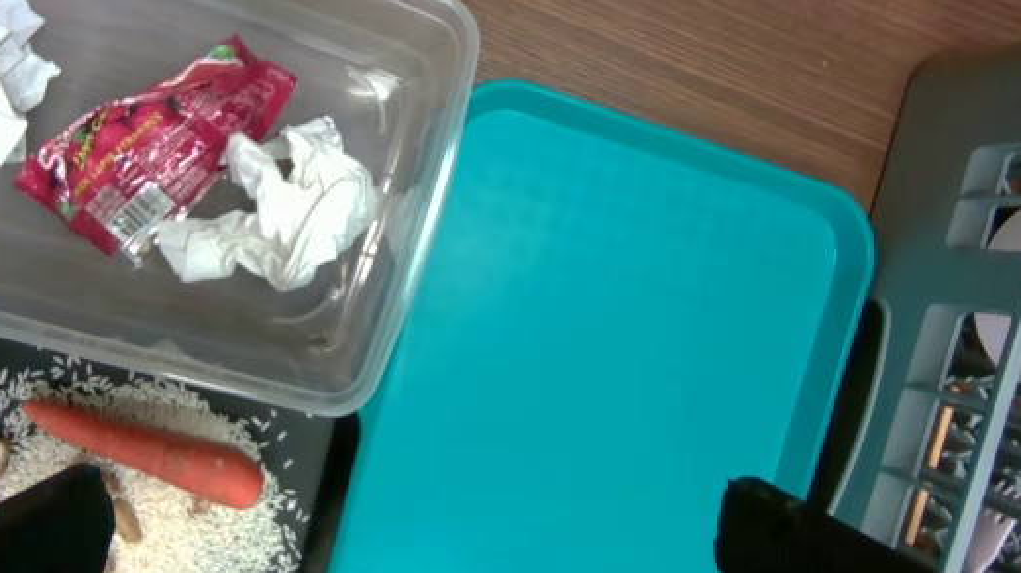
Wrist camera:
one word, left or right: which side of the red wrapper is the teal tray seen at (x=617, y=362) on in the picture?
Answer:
right
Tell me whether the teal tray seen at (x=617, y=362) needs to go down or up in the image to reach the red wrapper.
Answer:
up
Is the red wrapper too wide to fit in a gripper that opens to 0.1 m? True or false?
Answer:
False
